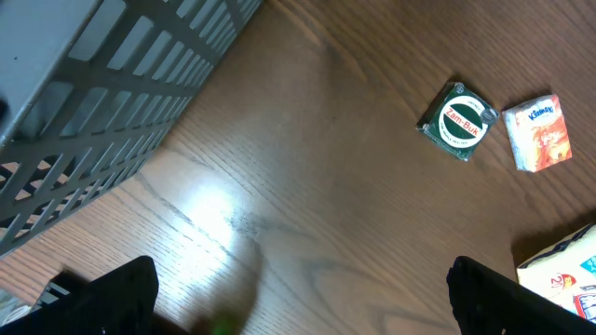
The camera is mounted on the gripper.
Seen from the camera, does the orange tissue pack have to move closer or farther to get over to the grey basket at (104, 83)?

Closer

In this image, would the grey basket at (104, 83) be right or left of the orange tissue pack?

Left

